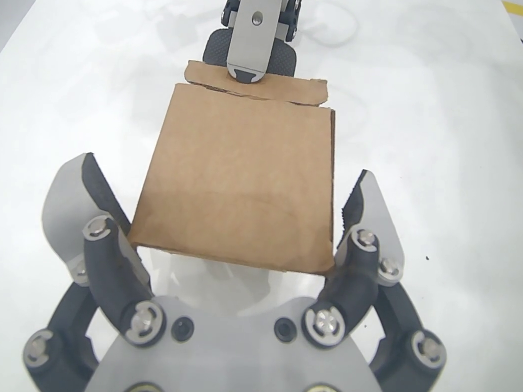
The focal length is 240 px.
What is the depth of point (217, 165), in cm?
11.5
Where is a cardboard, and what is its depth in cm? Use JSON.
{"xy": [239, 181], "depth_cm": 11.2}
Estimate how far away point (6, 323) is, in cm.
14.3
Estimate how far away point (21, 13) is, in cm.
112.2
